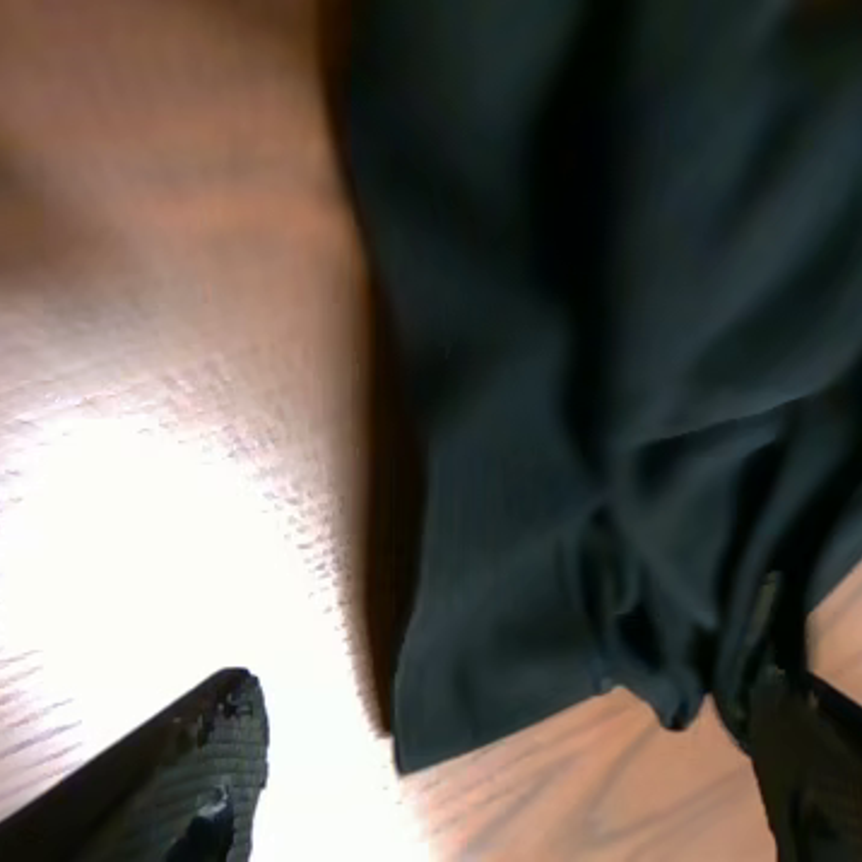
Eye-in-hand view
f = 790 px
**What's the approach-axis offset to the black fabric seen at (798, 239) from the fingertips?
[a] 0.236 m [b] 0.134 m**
b

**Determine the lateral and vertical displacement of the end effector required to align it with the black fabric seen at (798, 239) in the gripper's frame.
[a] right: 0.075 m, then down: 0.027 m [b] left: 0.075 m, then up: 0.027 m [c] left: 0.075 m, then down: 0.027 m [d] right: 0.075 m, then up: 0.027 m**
d

